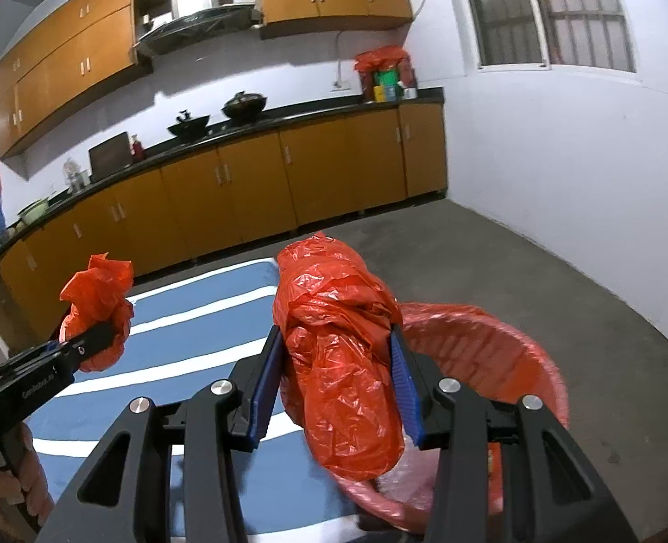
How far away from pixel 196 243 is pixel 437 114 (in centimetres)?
188.7

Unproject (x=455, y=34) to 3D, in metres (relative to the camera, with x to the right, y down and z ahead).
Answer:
(0.785, -1.518, 1.230)

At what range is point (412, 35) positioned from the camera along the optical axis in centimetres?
160.9

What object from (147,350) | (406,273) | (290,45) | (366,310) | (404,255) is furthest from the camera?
(290,45)

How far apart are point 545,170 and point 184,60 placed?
2.53 meters

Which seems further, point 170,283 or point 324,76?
point 324,76

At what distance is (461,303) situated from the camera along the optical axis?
43.29 inches

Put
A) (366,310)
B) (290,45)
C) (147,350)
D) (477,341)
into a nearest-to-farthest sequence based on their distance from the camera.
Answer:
(366,310) < (477,341) < (147,350) < (290,45)

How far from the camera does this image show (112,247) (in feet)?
4.95

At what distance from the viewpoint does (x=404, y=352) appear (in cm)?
9.2

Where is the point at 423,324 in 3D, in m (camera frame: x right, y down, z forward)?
(0.120, 0.071, 0.365)

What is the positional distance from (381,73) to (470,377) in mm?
2209

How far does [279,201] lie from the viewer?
174.2cm

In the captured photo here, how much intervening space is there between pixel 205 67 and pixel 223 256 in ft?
4.85

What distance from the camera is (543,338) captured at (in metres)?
0.82

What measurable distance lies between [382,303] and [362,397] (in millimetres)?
40

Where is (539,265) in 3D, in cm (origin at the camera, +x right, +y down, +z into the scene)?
(104.8, -2.0, 117.9)

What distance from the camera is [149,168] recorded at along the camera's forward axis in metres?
1.39

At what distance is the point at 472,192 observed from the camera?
1.77 m

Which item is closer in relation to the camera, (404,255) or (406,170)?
(404,255)

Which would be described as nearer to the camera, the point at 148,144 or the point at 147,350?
the point at 147,350

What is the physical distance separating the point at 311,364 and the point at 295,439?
8.01 inches

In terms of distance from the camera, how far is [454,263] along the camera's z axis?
1.35 metres
